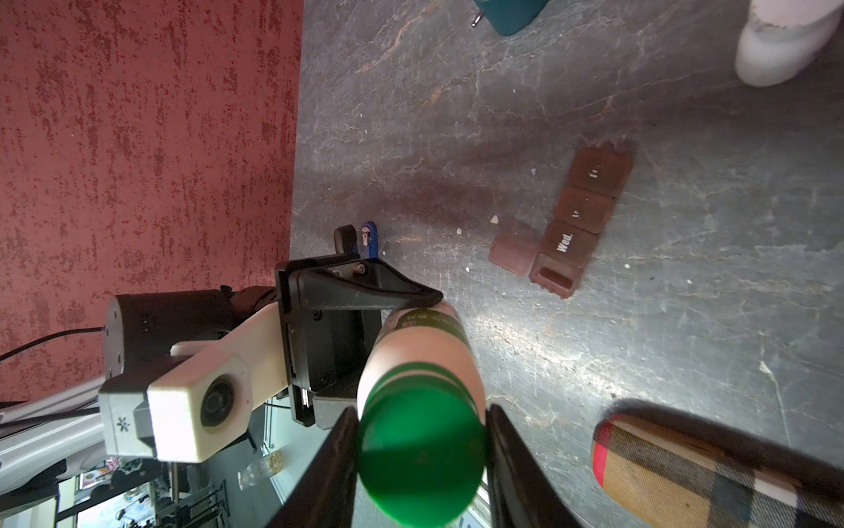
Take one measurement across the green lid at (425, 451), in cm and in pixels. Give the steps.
Real size ≈ 3.3 cm
Edge pixels: (359, 451), (485, 451)
Size in the image = 485 − 359 = 126 px
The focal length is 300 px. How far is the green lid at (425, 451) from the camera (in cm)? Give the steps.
Depth = focal length × real size / size in the image = 300 × 3.3 / 126 = 7.9 cm
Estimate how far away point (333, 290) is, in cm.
16.9
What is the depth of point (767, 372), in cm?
19.1
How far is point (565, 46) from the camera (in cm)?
26.3
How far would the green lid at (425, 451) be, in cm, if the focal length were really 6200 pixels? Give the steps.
Depth = focal length × real size / size in the image = 6200 × 3.3 / 126 = 162.4 cm
